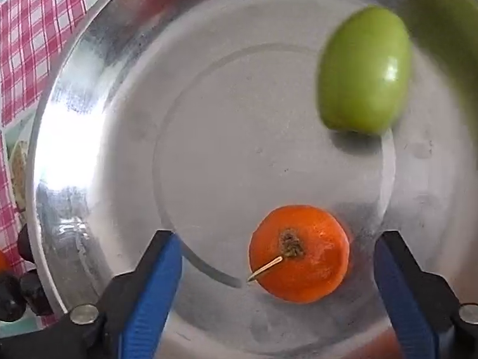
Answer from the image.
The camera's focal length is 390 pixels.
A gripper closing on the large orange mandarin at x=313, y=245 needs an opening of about 37 mm.
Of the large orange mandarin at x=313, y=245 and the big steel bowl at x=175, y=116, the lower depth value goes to the large orange mandarin.
